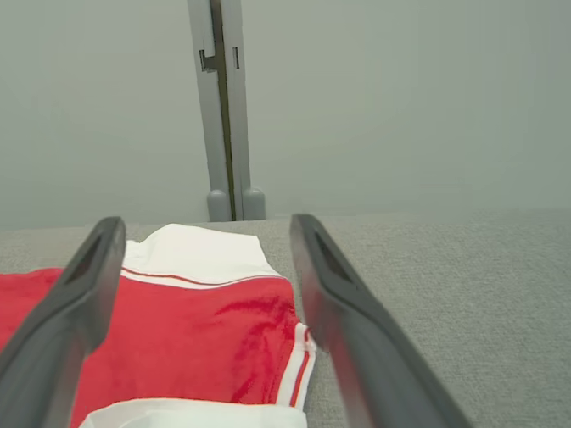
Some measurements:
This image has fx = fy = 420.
### So how far away from us is the surface at (x=388, y=147) in this picture, in mm? A rough figure will do.
Somewhere near 785 mm.

### camera to the surface at (x=132, y=347) distance pls
[mm] A rough figure will do.
Depth: 264 mm.

### From the camera's point of view, is the surface at (x=234, y=183) or the surface at (x=395, y=419) farther away?
My answer is the surface at (x=234, y=183).

### So how far is the surface at (x=412, y=154) from the surface at (x=234, y=183), in mm? A rough figure will do.
It's about 320 mm.

### Which is nearer to the camera, would you say: the surface at (x=488, y=9) or the surface at (x=412, y=154)?
The closer one is the surface at (x=488, y=9).

### The surface at (x=253, y=197): less than 2000 mm from camera?
Yes.

### Distance, the surface at (x=395, y=419) to the surface at (x=388, y=147), in mm? A rough figure will do.
~749 mm

### How far from the surface at (x=132, y=347) is the surface at (x=253, y=197), in mm? A rough figure will do.
Approximately 563 mm.

